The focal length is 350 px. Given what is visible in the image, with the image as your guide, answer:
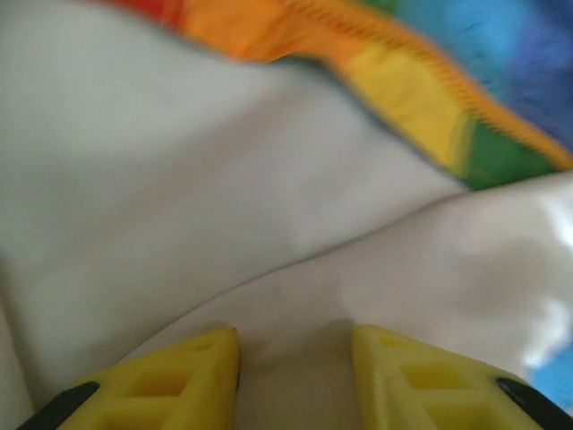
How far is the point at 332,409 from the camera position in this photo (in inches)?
3.59

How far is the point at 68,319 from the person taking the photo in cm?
8.4

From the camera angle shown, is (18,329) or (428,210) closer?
(18,329)

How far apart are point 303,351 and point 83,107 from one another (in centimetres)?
8.5

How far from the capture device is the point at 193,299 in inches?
3.77

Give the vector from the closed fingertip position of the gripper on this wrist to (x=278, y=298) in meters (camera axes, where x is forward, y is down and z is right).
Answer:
(0.000, -0.012, -0.005)

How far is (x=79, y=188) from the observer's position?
0.088 m

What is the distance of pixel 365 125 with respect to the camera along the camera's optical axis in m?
0.115

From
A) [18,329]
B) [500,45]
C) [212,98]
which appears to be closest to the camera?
[18,329]

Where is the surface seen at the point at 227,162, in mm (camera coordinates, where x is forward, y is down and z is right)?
(101, -15, -18)

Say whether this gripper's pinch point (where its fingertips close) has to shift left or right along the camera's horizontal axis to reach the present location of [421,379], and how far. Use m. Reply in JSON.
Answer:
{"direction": "right", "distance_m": 0.026}

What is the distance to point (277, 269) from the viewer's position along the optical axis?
10.4 cm

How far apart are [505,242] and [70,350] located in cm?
12.8

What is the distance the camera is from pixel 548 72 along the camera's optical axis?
0.455ft

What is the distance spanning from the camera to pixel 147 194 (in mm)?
93

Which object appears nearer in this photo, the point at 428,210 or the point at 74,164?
the point at 74,164

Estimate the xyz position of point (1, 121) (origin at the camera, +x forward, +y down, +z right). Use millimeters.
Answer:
(82, -22, -68)

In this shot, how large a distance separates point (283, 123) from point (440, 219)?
0.189 feet

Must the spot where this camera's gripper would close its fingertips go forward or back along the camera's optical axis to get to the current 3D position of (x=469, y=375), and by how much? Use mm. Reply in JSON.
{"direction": "back", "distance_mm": 29}

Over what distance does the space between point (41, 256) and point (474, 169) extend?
13.7 cm

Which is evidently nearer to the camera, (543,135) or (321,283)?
(321,283)

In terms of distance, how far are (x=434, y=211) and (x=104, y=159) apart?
9.9 cm

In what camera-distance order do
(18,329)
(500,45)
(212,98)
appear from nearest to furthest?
(18,329) → (212,98) → (500,45)

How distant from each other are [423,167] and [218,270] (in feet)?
0.250

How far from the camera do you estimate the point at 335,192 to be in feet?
0.363

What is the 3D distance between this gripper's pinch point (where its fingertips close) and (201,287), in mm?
30

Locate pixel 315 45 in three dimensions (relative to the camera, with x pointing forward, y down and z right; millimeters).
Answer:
(108, -53, 8)
